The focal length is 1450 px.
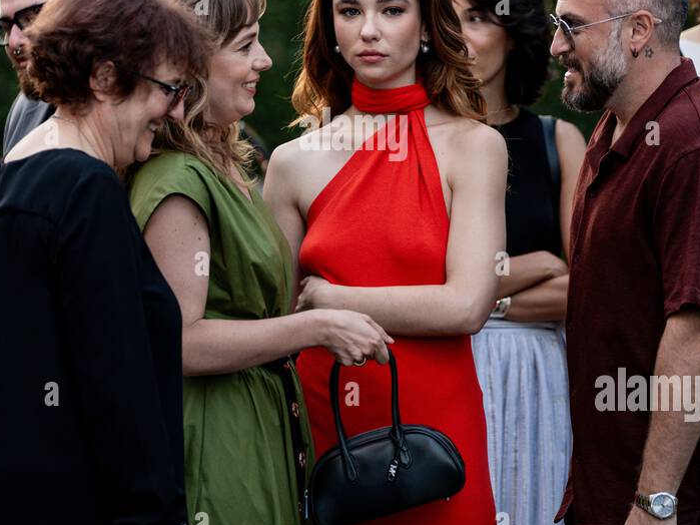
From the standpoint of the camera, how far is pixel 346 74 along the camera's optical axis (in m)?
4.38

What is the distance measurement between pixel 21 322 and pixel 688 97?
6.01ft

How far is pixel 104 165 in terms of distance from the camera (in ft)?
10.1

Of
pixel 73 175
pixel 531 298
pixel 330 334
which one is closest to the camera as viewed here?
pixel 73 175

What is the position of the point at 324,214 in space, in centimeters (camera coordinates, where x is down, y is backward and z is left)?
(-13, -410, 7)

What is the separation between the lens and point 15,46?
4.64 m

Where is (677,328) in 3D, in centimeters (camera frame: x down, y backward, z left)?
(16, -364, -82)

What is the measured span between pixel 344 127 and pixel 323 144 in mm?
89

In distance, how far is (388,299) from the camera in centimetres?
394

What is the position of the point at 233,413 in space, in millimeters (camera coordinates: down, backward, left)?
(380, -3705, 294)

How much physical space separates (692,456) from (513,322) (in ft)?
3.41

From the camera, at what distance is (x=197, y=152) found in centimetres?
373

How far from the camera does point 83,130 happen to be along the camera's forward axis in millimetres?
3207

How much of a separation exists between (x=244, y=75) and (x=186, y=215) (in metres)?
0.51

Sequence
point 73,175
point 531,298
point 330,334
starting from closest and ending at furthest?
point 73,175 → point 330,334 → point 531,298

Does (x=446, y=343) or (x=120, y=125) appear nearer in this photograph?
(x=120, y=125)

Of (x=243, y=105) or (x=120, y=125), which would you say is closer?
(x=120, y=125)

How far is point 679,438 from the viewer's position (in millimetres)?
3629

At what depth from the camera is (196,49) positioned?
130 inches

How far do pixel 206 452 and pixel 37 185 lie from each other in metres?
0.92

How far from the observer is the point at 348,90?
14.4ft

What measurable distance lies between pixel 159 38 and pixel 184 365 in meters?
0.85
